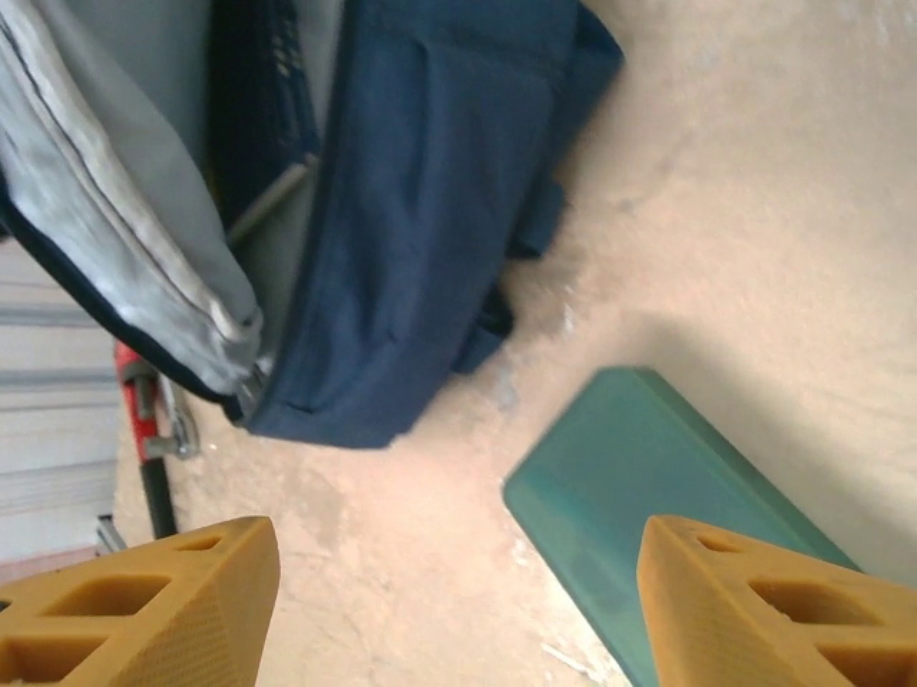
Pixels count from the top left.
Question: What vertical offset, in the gripper frame, lies between the blue book and the gripper's approach axis? Roughly is fine.
Answer: The up/down move of the end effector in its own frame that lines it up with the blue book is 0.03 m up.

Question: How far away along the pointing direction is the blue book from the gripper fingertips? Roughly is fine.
Answer: The axial distance from the jaws to the blue book is 0.23 m.

Question: Tell me the sideways distance I'd have to cover to line up with the blue book. Roughly is fine.
Answer: The side offset from the fingertips to the blue book works out to 0.11 m left.

